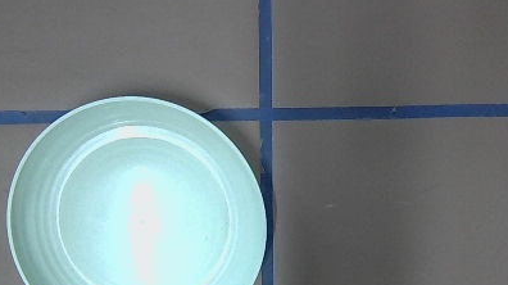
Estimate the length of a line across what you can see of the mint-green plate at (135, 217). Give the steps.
Real size ≈ 19.6 cm
Edges: (8, 207), (264, 236)
Apparent size = √((264 − 8)² + (236 − 207)²) = 258 px
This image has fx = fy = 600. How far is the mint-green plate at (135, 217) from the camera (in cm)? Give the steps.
Distance from the camera = focal length × real size / apparent size = 600 × 19.6 / 258 = 45.6 cm
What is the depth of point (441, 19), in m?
0.455
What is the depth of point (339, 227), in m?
0.485
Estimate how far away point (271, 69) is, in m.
0.460
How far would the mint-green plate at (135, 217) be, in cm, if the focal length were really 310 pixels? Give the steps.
Distance from the camera = focal length × real size / apparent size = 310 × 19.6 / 258 = 23.6 cm
